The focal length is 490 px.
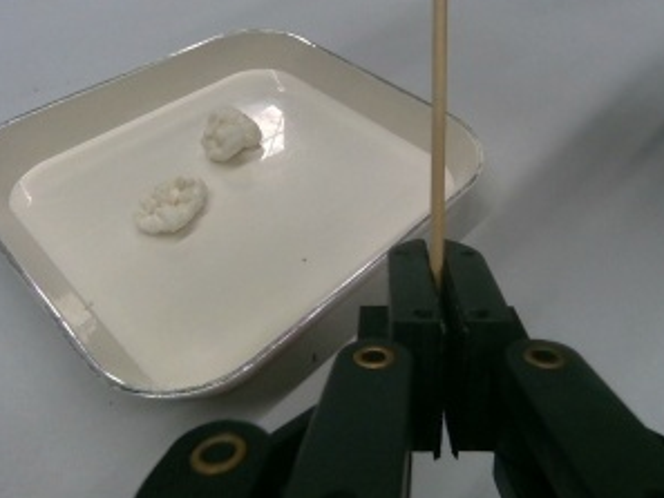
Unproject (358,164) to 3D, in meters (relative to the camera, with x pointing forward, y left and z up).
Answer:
(0.200, -0.012, 0.035)

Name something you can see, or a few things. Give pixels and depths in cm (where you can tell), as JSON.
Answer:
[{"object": "shallow white tray", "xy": [242, 275], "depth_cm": 16.6}, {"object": "thin wooden skewer", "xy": [439, 119]}]

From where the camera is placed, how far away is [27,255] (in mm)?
170

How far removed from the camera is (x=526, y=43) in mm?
265

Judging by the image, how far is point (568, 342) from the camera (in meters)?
0.14

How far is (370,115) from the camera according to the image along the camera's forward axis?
8.58 inches

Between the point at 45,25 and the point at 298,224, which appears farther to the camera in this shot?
the point at 45,25

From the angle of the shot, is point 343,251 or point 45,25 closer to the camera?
point 343,251

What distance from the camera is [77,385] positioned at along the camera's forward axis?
0.15 m

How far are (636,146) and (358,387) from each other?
0.20 meters

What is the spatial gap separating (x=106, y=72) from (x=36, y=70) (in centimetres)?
3.6

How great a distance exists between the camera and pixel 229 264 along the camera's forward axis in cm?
17.0

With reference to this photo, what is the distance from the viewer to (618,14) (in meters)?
0.28

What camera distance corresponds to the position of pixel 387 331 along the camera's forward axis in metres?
0.08

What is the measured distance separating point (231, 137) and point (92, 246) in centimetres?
6.5

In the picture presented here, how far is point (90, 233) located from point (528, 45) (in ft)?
0.78

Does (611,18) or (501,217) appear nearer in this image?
(501,217)

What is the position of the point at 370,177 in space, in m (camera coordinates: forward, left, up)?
(0.195, -0.016, 0.029)
